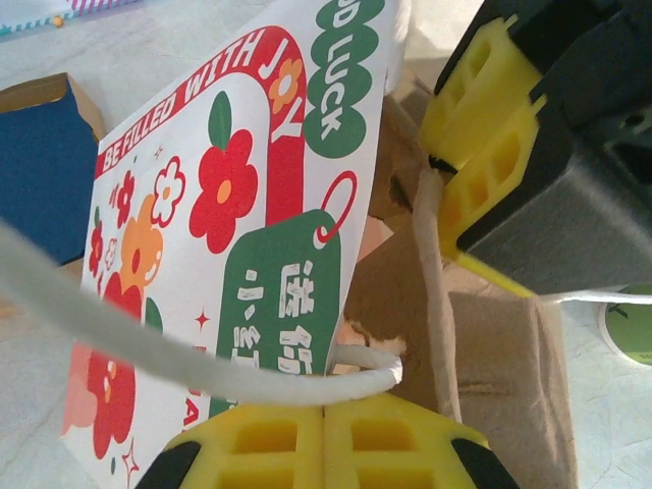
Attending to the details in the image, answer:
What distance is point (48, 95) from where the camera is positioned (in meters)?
0.40

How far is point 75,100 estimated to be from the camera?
0.39m

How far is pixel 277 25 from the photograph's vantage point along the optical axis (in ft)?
0.46

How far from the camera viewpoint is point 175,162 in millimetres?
171

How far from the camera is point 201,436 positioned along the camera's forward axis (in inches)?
2.54

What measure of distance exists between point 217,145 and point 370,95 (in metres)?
0.07

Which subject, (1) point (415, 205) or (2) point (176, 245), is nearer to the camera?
(1) point (415, 205)

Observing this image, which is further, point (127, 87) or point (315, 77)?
point (127, 87)

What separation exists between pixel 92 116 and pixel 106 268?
28.4cm

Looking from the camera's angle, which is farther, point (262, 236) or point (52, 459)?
point (52, 459)

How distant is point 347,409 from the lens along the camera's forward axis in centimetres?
7.3

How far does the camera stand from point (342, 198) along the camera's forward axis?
0.333 feet

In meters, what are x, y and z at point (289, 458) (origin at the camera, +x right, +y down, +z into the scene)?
(-0.004, 0.031, 0.059)

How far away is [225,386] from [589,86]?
0.08 m

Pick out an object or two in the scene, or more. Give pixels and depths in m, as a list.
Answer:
- white paper bag (234, 204): 0.136 m

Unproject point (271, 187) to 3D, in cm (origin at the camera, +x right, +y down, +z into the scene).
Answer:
(-1.5, -1.8, 12.4)

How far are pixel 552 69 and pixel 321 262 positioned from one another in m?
0.07

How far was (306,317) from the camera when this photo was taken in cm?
10.1
